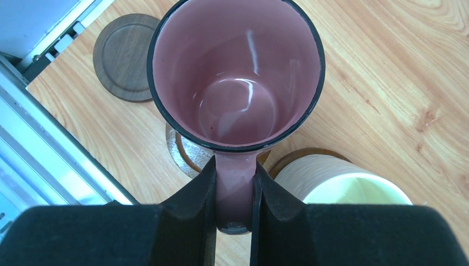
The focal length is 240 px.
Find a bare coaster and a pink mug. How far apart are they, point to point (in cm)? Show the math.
Bare coaster: pixel (124, 55), depth ≈ 24.1 cm
Pink mug: pixel (238, 77), depth ≈ 15.3 cm
Difference across the image ≈ 12.4 cm
Depth difference = 24.1 - 15.3 = 8.8 cm
Straight-line distance = √(difference across the image² + depth difference²) = √(12.4² + 8.8²) = 15.2 cm
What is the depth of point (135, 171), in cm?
25.1
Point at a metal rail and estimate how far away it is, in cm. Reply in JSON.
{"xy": [50, 160], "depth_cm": 24.9}
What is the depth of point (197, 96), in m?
0.15
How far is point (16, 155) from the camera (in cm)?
24.7
